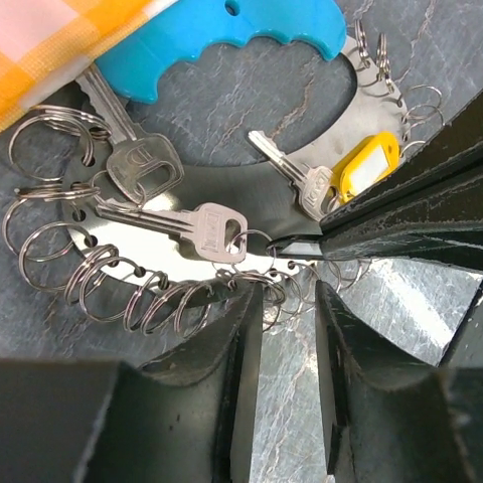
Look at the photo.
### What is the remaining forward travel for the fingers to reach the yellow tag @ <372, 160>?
about 72 mm

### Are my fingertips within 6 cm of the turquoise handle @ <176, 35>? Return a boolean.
false

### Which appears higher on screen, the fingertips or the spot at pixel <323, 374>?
the fingertips

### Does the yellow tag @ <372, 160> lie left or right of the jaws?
right

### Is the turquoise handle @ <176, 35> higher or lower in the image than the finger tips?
higher

